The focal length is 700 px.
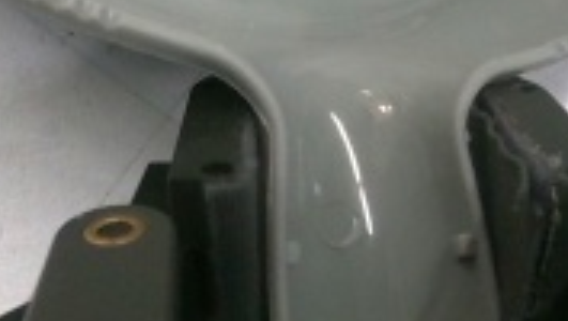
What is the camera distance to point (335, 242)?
3.63 inches

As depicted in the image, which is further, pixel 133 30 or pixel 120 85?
pixel 120 85

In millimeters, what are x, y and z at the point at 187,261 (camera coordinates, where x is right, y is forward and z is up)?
(-11, 84, -12)

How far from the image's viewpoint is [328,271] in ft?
0.298

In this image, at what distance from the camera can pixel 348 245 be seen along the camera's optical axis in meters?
0.092

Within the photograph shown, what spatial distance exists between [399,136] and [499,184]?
0.052 ft

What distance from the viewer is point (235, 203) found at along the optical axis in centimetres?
8.2

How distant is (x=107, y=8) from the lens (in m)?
0.091

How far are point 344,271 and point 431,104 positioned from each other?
0.094ft

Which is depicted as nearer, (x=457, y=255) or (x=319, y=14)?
(x=457, y=255)

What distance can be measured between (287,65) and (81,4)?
0.032m

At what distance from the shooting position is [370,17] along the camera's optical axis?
127mm

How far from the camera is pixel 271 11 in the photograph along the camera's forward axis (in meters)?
0.122

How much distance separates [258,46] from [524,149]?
45 mm

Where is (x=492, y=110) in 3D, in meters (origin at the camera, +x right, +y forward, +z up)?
(0.030, 0.097, 0.007)

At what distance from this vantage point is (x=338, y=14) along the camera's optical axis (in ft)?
0.413

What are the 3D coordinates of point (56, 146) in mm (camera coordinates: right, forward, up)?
(-36, 114, 2)

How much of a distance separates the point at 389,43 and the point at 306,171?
0.035 meters

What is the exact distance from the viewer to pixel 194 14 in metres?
0.115

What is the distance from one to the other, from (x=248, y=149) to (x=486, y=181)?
3.3 cm
